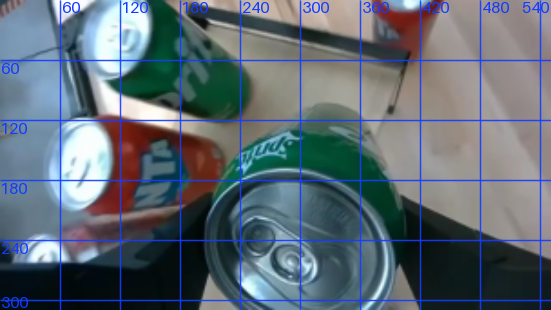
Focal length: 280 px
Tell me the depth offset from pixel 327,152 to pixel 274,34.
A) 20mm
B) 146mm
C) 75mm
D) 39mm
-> B
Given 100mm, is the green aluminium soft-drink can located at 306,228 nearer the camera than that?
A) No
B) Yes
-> B
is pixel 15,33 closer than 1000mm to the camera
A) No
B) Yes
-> A
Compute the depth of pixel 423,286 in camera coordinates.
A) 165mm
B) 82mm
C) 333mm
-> B
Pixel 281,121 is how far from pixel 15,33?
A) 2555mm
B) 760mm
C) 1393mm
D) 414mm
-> A
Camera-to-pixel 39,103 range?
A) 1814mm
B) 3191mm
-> A
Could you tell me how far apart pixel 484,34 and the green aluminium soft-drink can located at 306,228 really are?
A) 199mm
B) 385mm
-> B
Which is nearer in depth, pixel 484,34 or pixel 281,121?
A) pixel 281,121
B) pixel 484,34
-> A
